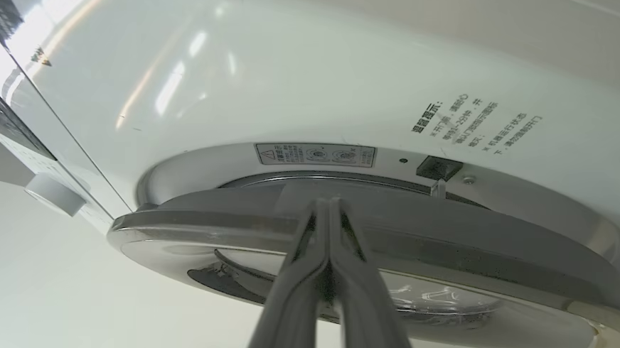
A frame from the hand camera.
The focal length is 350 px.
Please report the distance between the lens and the surface at (309,158). Reply in plain English.
Estimated at 15.6 cm.
From the camera's point of view, is the surface at (124,72) more than 20 cm away?
No.
Please tell me the depth of the surface at (363,146) as seen from the camera. Reply in plain English.
Its depth is about 14.1 cm.
ok so the surface at (553,200) and the surface at (431,132), which one is further away from the camera in this shot
Reply in plain English.
The surface at (553,200) lies farther out.
Report the depth value at the surface at (372,135). Reply in plain English.
That's 13.4 cm.
How far does the surface at (503,166) lie from the point of view of this shot? Reply in plain English.
Looks like 13.4 cm.
